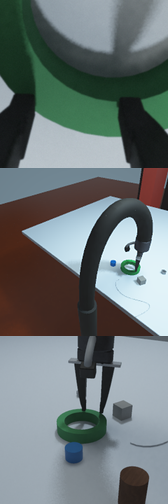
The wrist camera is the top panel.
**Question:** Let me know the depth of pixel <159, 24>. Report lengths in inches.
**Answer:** 5.5 in.

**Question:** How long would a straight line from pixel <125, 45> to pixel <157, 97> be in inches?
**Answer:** 1.2 in.

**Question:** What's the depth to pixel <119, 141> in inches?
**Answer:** 6.5 in.

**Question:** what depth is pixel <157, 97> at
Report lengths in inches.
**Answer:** 5.0 in.

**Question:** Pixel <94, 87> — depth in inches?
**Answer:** 5.4 in.

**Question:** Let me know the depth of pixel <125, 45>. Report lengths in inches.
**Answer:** 5.6 in.

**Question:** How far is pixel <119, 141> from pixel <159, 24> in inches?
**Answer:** 2.5 in.

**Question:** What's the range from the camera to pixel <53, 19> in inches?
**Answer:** 5.4 in.

